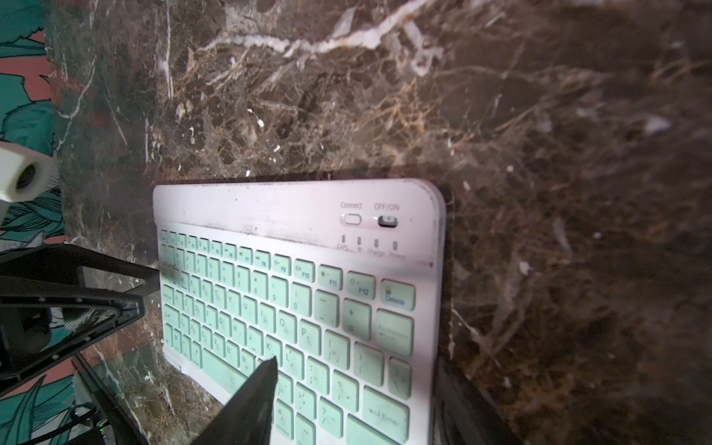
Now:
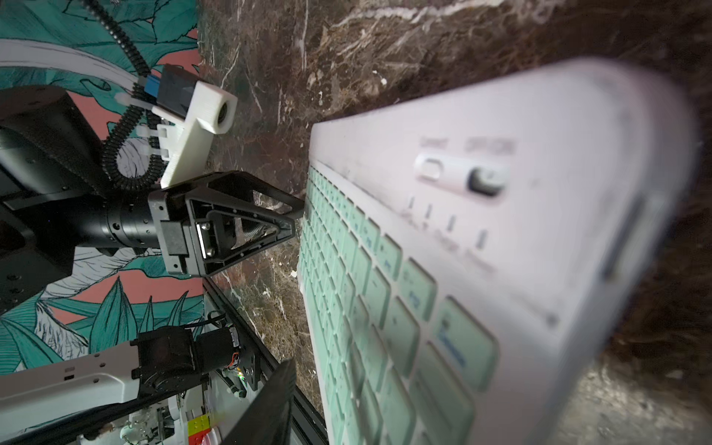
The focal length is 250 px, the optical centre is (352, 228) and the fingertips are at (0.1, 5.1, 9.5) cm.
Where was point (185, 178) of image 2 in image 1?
out of view
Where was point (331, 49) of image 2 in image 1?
[199, 77]
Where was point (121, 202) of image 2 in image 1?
out of view
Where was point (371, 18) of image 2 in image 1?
[240, 45]
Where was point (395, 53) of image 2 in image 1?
[270, 91]
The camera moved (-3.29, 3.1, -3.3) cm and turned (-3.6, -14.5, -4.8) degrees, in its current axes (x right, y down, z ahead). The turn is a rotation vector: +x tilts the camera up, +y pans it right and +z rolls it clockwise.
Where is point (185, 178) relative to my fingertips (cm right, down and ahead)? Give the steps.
Match in image 1: out of view, so can't triangulate
Depth by eye ≈ 20.7 cm
Right of the camera ≈ -13.8 cm
Down from the camera ≈ -3.8 cm
From the fingertips = (right, down, depth) - fingertips = (-13.8, -3.8, 20.7) - (0.1, 5.1, 9.5) = (-13.9, -8.9, 11.2) cm
Between the fingers? no
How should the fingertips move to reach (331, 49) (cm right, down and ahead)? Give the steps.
Match in image 1: (199, 77)
Lens distortion: small
With the camera's turn undone = (199, 77) rotated by (3.6, 14.5, 4.8) degrees = (284, 63)
Disparity in x = 284 - 331 = -47 px
Pixels from centre = 284 - 352 = -68 px
Depth = (focal length * move right - pixels from centre * move ahead) / disparity = (250 * (-3.29) - (-68) * (-3.3)) / (-47) = (-822.5 - 224.4) / (-47) = -1046.9 / (-47) = 22.3 cm
Right of the camera ≈ -1.9 cm
Down from the camera ≈ -14.9 cm
From the fingertips = (right, down, depth) - fingertips = (-1.9, -14.9, 22.3) - (0.1, 5.1, 9.5) = (-2.0, -20.0, 12.8) cm
Between the fingers? no
